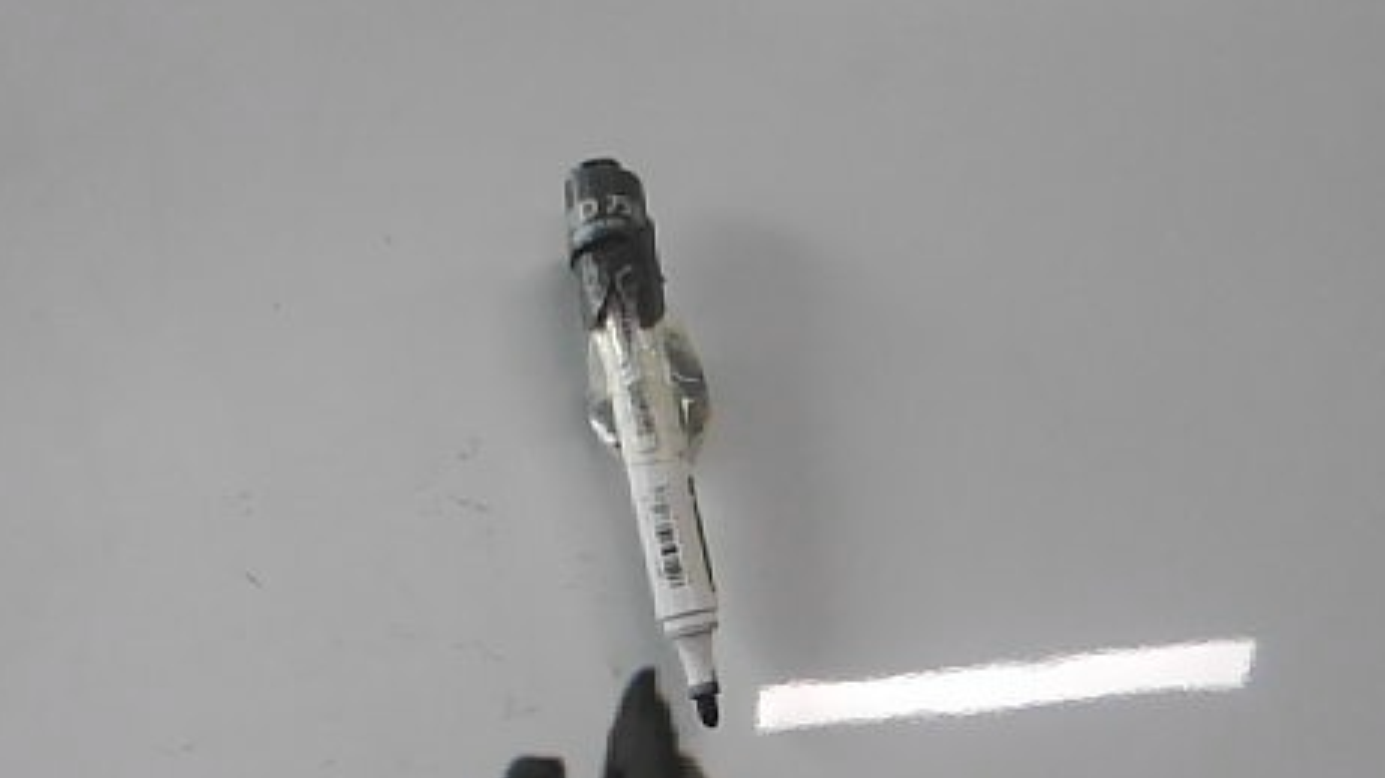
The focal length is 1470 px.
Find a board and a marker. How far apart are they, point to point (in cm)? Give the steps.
Board: at (94, 319), depth ≈ 37.4 cm
Marker: at (665, 485), depth ≈ 34.2 cm
Offset across the image ≈ 14.9 cm
Depth offset = 37.4 − 34.2 = 3.2 cm
Straight-line distance = √(offset across the image² + depth offset²) = √(14.9² + 3.2²) = 15.2 cm
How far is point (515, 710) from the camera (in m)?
0.356
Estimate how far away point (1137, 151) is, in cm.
38.1
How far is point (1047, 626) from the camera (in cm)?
35.7
